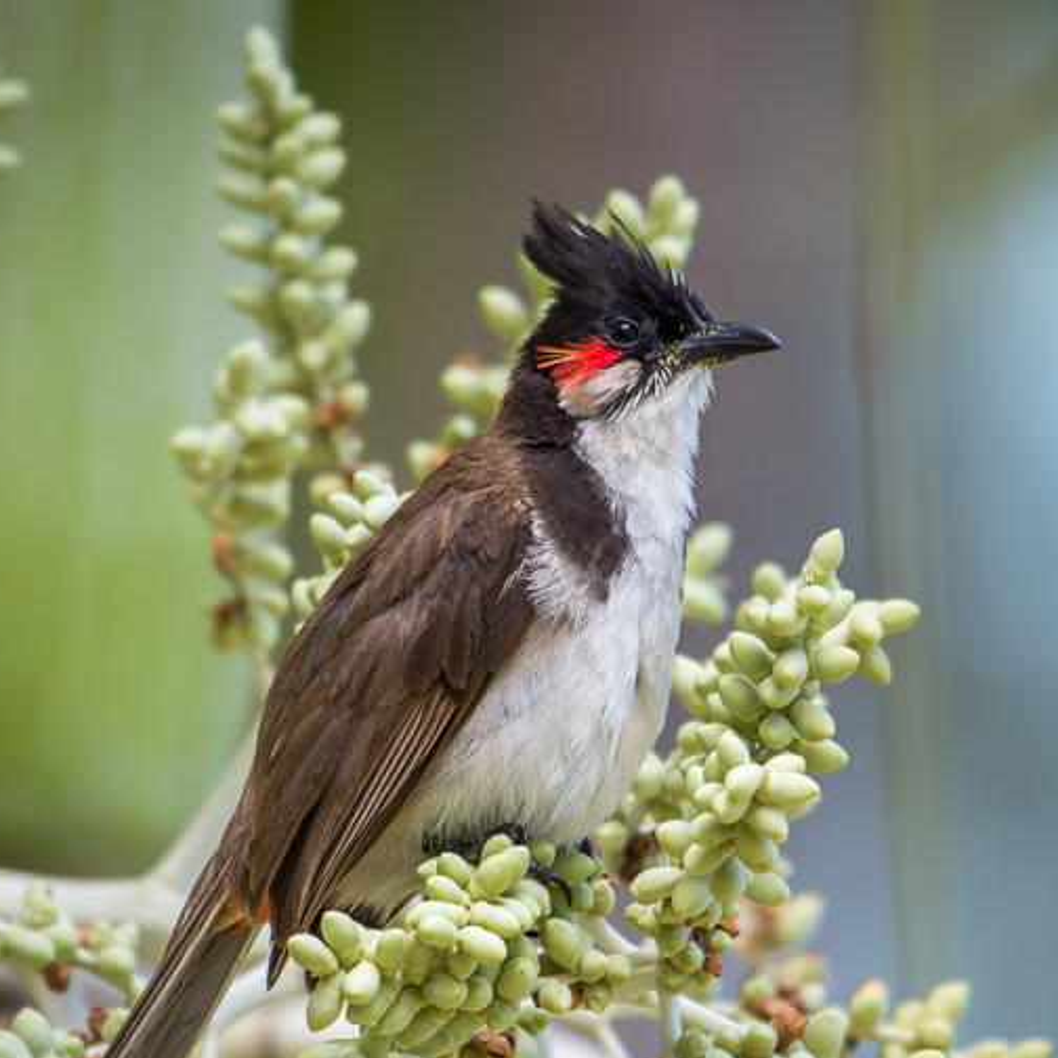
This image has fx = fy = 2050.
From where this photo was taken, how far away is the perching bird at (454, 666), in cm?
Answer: Depth: 32.1 cm.
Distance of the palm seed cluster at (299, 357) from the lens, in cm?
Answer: Roughly 33.5 cm.
